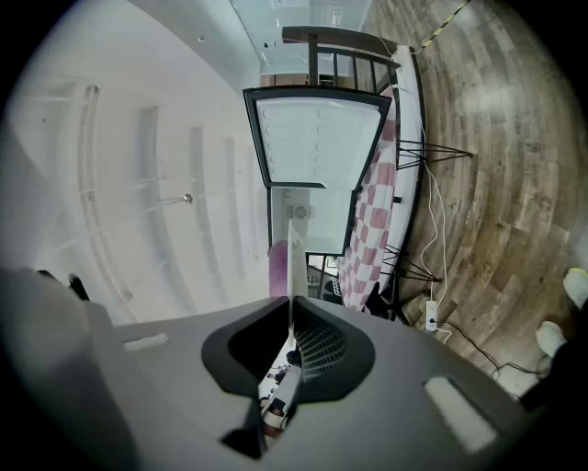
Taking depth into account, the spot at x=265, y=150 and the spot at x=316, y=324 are 59.9 cm apart.
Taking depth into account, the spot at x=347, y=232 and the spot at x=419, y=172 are 96.0 cm apart.
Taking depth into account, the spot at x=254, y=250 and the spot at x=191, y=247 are 182.5 cm apart.
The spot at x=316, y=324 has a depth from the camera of 7.8 cm.
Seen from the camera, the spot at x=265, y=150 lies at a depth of 51.3 cm.
